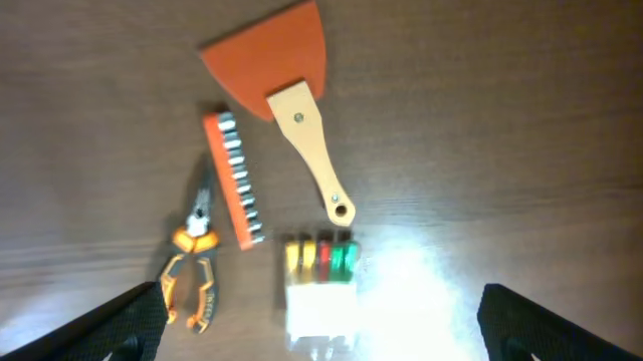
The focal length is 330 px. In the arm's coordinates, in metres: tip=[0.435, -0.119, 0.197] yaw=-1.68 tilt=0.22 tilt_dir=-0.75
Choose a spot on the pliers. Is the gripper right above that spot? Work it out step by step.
Pliers: pixel (195, 240)
Where the gripper would land: (289, 162)
Gap right in the image: about -0.084 m
Gap up in the image: about -0.063 m
Image right, in the arm's axes = (cos(yaw), sin(yaw)) = (cos(-1.68), sin(-1.68)) = (-0.109, -0.994)
Image up, in the arm's axes = (-sin(yaw), cos(yaw)) = (0.994, -0.109)
Move = gap right * image right + gap up * image up = -0.084 * (-0.109, -0.994) + (-0.063) * (0.994, -0.109) = (-0.053, 0.090) m
Target = tip + move = (0.435, -0.119) + (-0.053, 0.090) = (0.382, -0.029) m
Length of the move = sqrt((-0.053)^2 + 0.090^2) = 0.104 m
Lined up (within 0.02 m)? 0.104 >= 0.02, so no
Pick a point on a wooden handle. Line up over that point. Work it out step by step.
Wooden handle: pixel (293, 105)
Where the gripper would land: (289, 162)
Gap right in the image: about 0.004 m
Gap up in the image: about 0.050 m
Image right, in the arm's axes = (cos(yaw), sin(yaw)) = (cos(-1.68), sin(-1.68)) = (-0.109, -0.994)
Image up, in the arm's axes = (-sin(yaw), cos(yaw)) = (0.994, -0.109)
Move = gap right * image right + gap up * image up = 0.004 * (-0.109, -0.994) + 0.050 * (0.994, -0.109) = (0.049, -0.009) m
Target = tip + move = (0.435, -0.119) + (0.049, -0.009) = (0.484, -0.128) m
Length of the move = sqrt(0.049^2 + (-0.009)^2) = 0.050 m
Lined up to begin with (within 0.02 m)? 0.050 >= 0.02, so no
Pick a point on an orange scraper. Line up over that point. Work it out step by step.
Orange scraper: pixel (266, 61)
Where the gripper would land: (289, 162)
Gap right in the image: about -0.017 m
Gap up in the image: about 0.084 m
Image right, in the arm's axes = (cos(yaw), sin(yaw)) = (cos(-1.68), sin(-1.68)) = (-0.109, -0.994)
Image up, in the arm's axes = (-sin(yaw), cos(yaw)) = (0.994, -0.109)
Move = gap right * image right + gap up * image up = -0.017 * (-0.109, -0.994) + 0.084 * (0.994, -0.109) = (0.085, 0.008) m
Target = tip + move = (0.435, -0.119) + (0.085, 0.008) = (0.520, -0.111) m
Length of the move = sqrt(0.085^2 + 0.008^2) = 0.085 m
Lined up to begin with (within 0.02 m)? 0.085 >= 0.02, so no
